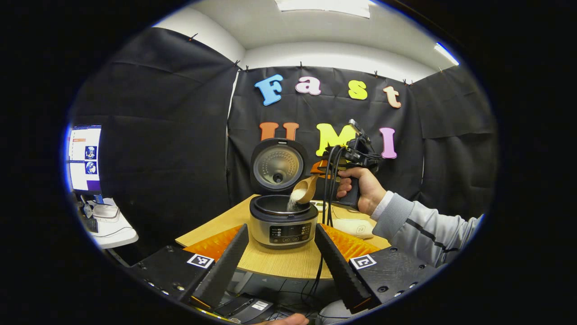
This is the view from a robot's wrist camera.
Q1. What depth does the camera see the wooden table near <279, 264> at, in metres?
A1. 0.302 m

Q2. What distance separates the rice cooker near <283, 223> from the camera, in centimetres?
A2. 35.8 cm

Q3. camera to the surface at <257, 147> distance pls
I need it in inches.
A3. 19.3 in

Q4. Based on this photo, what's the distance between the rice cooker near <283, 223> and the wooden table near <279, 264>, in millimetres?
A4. 144 mm

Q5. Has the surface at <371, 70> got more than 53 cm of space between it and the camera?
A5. yes

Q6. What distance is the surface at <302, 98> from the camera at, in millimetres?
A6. 1050 mm

